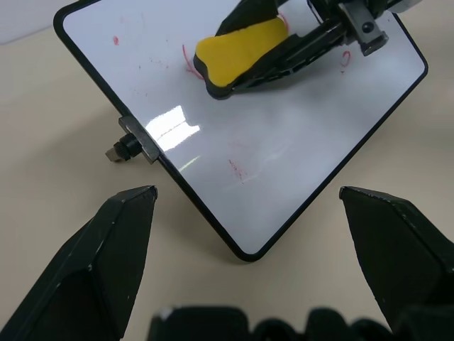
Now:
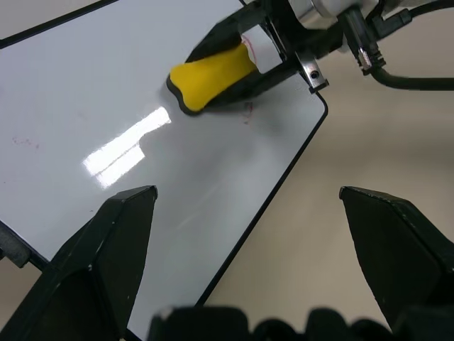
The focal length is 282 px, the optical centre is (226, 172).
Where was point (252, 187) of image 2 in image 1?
[333, 141]
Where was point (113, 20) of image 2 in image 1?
out of view
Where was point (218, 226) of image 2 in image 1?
[298, 173]
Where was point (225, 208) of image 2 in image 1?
[306, 157]
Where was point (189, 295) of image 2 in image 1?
[266, 228]
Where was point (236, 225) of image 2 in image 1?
[314, 175]
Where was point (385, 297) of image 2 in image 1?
on the gripper
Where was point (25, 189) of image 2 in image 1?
[142, 112]
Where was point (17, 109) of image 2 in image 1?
[138, 43]
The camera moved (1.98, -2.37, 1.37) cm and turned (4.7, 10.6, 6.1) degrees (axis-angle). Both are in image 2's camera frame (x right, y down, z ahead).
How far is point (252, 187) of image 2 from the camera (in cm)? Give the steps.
Match in image 1: (333, 141)
Lens distortion: small
Without the rotation = (333, 141) rotated by (-4.7, -10.6, -6.1) degrees = (274, 157)
Parallax in y = 157 − 187 = -30 px
Pixels from centre = 157 − 172 = -15 px
Depth = (focal length × move down − pixels from centre × move ahead) / parallax = (282 × (-2.37) − (-15) × 1.37) / (-30) = (-668.34 − (-20.55)) / (-30) = -647.79 / (-30) = 21.6 cm
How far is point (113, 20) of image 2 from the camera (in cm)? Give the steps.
Match in image 1: out of view, so can't triangulate
Estimated depth ≈ 19.3 cm
